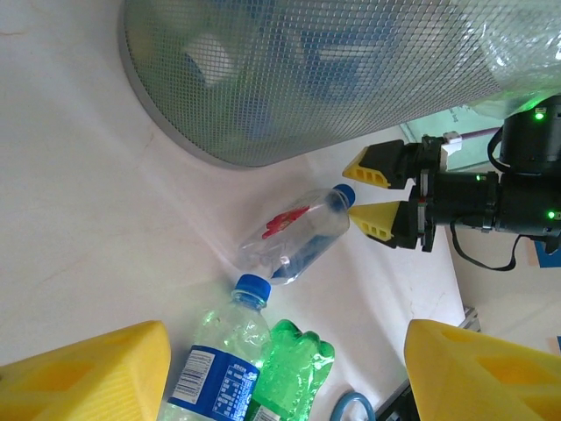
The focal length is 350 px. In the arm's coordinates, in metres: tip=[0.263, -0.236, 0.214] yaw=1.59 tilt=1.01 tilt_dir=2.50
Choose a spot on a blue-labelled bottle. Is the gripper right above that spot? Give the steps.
Blue-labelled bottle: pixel (215, 369)
Spot straight below the gripper: (85, 322)
Gap right in the picture ~ 0.074 m
Gap up in the picture ~ -0.032 m
Picture right, in the arm's axes = (cos(yaw), sin(yaw)) = (cos(1.59), sin(1.59)) = (-0.019, 1.000)
Picture up, in the arm's axes = (-sin(yaw), cos(yaw)) = (-1.000, -0.019)
Move = gap right * picture right + gap up * picture up = 0.074 * (-0.019, 1.000) + (-0.032) * (-1.000, -0.019) = (0.031, 0.075) m
Goal = tip + move = (0.263, -0.236) + (0.031, 0.075) = (0.294, -0.161) m
Length of the move = sqrt(0.031**2 + 0.075**2) = 0.081 m
Lined up (within 0.02 m)? 0.081 >= 0.02, so no
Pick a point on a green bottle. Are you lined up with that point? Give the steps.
Green bottle: pixel (294, 373)
Spot straight below the gripper: (85, 322)
Gap right in the picture ~ 0.142 m
Gap up in the picture ~ -0.042 m
Picture right, in the arm's axes = (cos(yaw), sin(yaw)) = (cos(1.59), sin(1.59)) = (-0.019, 1.000)
Picture up, in the arm's axes = (-sin(yaw), cos(yaw)) = (-1.000, -0.019)
Move = gap right * picture right + gap up * picture up = 0.142 * (-0.019, 1.000) + (-0.042) * (-1.000, -0.019) = (0.039, 0.143) m
Goal = tip + move = (0.263, -0.236) + (0.039, 0.143) = (0.302, -0.093) m
Length of the move = sqrt(0.039**2 + 0.143**2) = 0.148 m
Lined up (within 0.02 m)? 0.148 >= 0.02, so no
